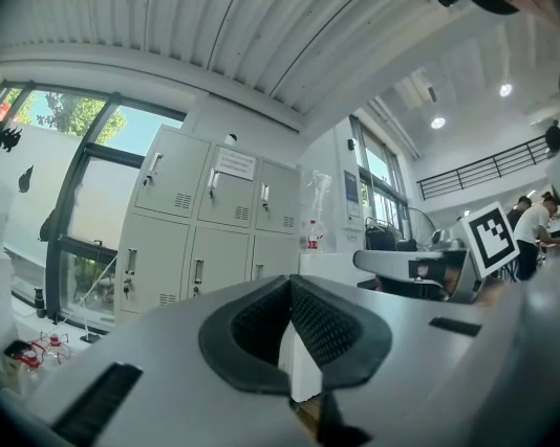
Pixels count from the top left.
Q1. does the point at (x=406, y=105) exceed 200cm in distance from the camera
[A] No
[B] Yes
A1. B

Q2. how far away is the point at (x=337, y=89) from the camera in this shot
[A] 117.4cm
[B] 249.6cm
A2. A

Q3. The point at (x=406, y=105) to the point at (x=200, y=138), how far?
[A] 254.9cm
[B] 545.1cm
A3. B

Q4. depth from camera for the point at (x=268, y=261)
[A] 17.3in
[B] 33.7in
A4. B

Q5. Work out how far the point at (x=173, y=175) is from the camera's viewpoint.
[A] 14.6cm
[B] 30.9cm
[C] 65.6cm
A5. C

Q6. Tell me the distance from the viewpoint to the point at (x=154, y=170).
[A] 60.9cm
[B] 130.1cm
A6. A

